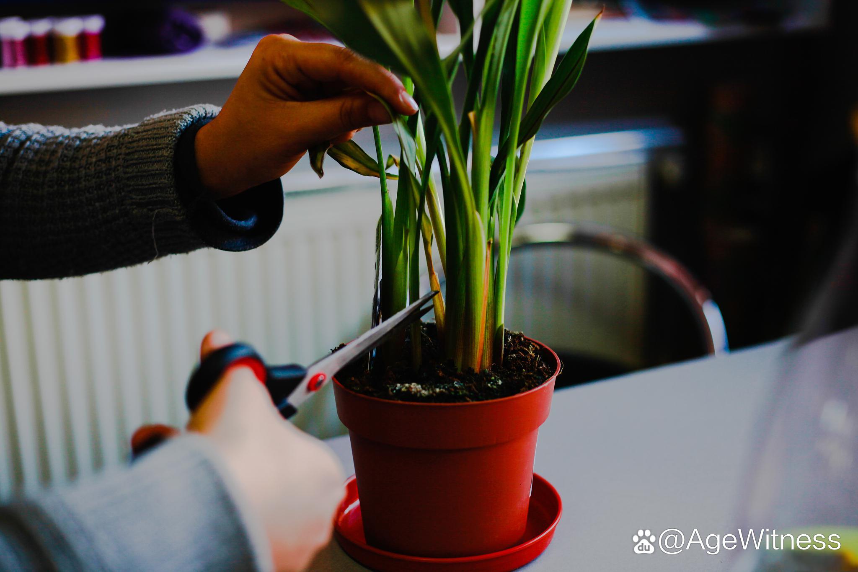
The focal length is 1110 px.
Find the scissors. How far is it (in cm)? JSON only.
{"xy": [294, 375], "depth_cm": 66.0}
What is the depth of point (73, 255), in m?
0.920
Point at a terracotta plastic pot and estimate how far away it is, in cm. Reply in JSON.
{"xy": [445, 469], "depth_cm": 68.5}
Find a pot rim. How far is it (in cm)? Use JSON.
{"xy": [464, 402], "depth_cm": 67.3}
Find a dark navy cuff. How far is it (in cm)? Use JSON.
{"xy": [230, 212], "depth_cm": 85.6}
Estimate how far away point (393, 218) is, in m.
0.725
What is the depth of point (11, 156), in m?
0.910
